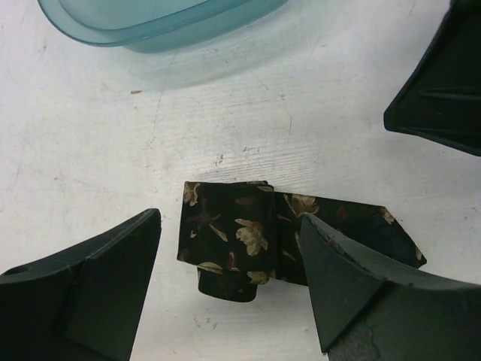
how far is the fabric at (241,227) away from the gripper tips

6.7 centimeters

